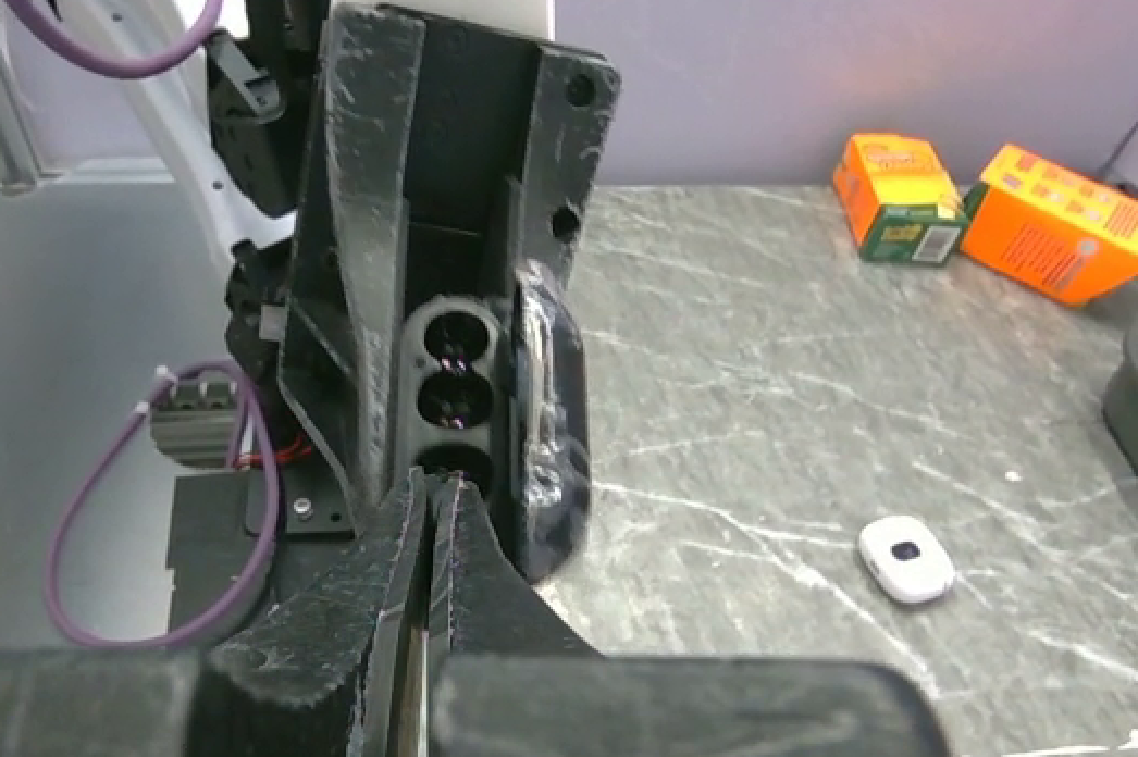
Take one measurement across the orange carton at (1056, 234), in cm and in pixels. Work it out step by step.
Physical span ≈ 9.2 cm
Opposite edges: (1032, 285), (1083, 179)
Apparent span = √((1083 − 1032)² + (285 − 179)²) = 118 px
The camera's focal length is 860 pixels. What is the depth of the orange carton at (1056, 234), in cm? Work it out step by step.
Depth = focal length × physical span ÷ apparent span = 860 × 9.2 ÷ 118 = 67.1 cm
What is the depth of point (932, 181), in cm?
71.8
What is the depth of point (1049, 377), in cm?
64.5
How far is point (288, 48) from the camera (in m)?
0.300
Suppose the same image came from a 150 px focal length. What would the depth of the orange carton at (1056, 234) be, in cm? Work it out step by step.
Depth = focal length × physical span ÷ apparent span = 150 × 9.2 ÷ 118 = 11.7 cm
